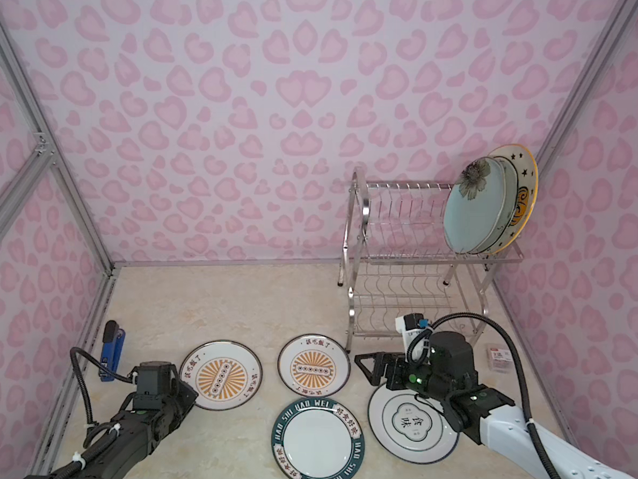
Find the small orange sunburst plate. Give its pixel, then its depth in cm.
(316, 365), 99.8 cm
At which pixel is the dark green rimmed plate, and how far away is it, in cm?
(316, 444), 86.8 cm
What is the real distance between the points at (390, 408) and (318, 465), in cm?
21.6
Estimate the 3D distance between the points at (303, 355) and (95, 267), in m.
0.694
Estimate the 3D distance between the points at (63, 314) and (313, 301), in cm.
66.8
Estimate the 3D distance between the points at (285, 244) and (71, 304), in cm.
62.6
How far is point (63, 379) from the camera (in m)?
1.036
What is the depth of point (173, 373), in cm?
74.8
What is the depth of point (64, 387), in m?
1.028
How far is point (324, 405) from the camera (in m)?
0.922
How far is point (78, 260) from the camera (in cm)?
112.8
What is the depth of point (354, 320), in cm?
93.6
